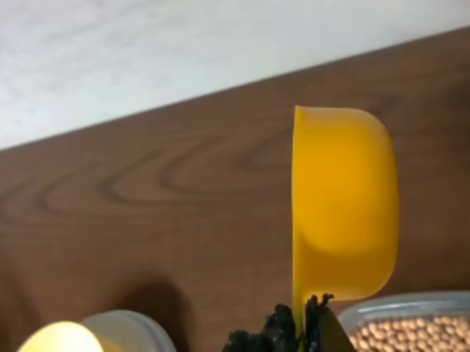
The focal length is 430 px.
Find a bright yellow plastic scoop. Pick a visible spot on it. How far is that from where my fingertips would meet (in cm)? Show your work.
Where the fingertips would meet: pixel (287, 350), depth ≈ 9.5 cm
Bright yellow plastic scoop: pixel (343, 154), depth ≈ 10.3 cm
Forward = object depth - fingertip depth = 10.3 - 9.5 = 0.8 cm
Right of the fingertips ≈ 1.3 cm
Down from the fingertips ≈ -4.4 cm
Total distance = √(forward² + right² + down²) = √(0.8² + 1.3² + (-4.4)²) = 4.7 cm
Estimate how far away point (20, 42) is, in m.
0.449
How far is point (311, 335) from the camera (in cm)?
8.2
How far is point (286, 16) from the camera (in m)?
0.420
